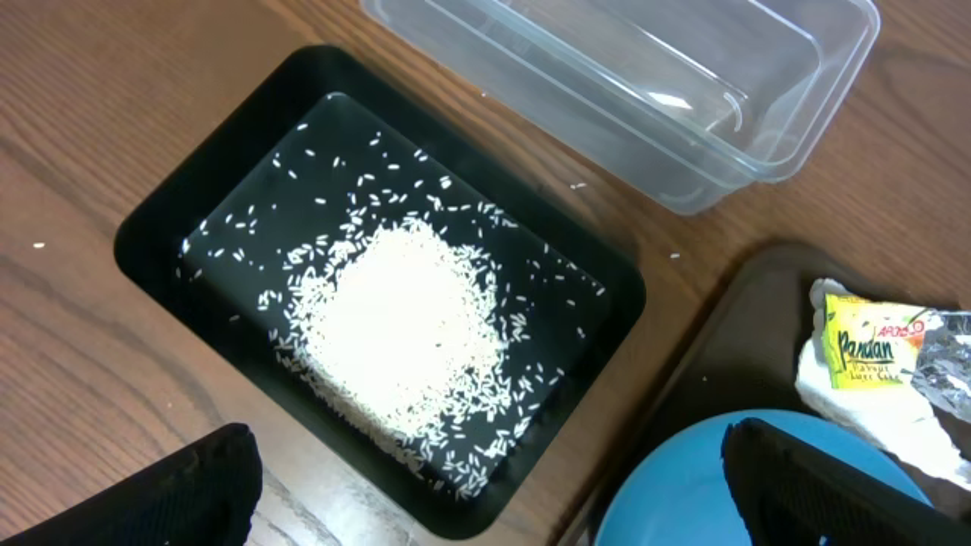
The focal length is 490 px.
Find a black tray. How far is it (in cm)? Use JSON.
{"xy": [319, 76], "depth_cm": 33.1}
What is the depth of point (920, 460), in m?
0.301
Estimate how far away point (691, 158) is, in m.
0.277
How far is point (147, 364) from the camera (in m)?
0.306
